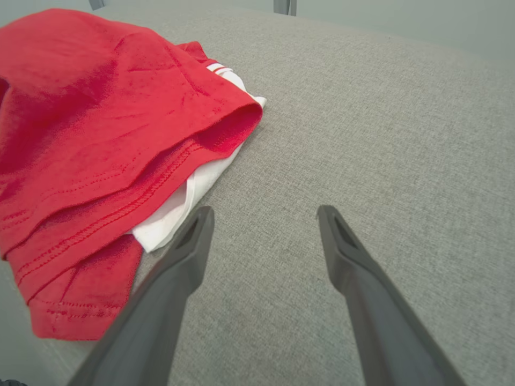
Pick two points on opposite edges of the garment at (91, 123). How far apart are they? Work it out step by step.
Physical size ≈ 17.9 cm
Endpoints: (0, 247), (157, 34)
Size in the image = √((157 − 0)² + (247 − 34)²) = 265 px
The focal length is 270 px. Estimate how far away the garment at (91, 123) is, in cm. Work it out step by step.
Depth = focal length × physical size ÷ size in the image = 270 × 17.9 ÷ 265 = 18.2 cm
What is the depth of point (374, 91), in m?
0.222
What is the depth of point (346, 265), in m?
0.078
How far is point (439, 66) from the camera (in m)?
0.252
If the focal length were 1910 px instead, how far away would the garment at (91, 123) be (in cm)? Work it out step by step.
Depth = focal length × physical size ÷ size in the image = 1910 × 17.9 ÷ 265 = 129.0 cm
